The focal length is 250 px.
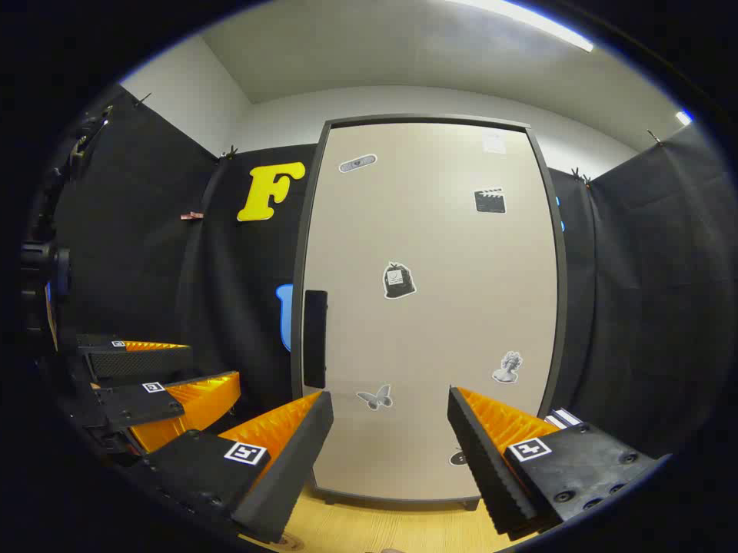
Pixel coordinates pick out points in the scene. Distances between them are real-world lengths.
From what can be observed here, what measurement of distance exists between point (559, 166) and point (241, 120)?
1.740 m

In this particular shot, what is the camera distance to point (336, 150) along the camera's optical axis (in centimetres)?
36.7

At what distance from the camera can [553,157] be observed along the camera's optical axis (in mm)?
871

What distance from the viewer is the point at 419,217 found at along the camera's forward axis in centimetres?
32.0

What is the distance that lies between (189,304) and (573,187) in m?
1.671

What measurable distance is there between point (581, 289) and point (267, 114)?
1.814 metres

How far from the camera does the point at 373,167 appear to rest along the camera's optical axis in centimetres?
34.8

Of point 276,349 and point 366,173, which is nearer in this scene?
point 366,173

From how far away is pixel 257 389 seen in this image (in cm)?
79.2

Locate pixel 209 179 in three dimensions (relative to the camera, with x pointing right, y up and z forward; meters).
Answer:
(-0.749, 0.513, 0.891)

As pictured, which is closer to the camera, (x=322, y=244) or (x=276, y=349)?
(x=322, y=244)

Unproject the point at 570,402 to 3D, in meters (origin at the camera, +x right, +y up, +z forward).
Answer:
(0.834, -0.601, 0.639)

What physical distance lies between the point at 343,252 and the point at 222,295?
0.744 metres

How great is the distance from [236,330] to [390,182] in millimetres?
822

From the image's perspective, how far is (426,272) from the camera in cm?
30.6

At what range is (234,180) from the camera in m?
0.898

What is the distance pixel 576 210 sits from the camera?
0.684 m

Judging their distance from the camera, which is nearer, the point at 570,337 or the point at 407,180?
the point at 407,180

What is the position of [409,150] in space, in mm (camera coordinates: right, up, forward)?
(60, 225, 339)

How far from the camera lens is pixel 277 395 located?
78.8 cm

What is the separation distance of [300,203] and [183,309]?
695 millimetres
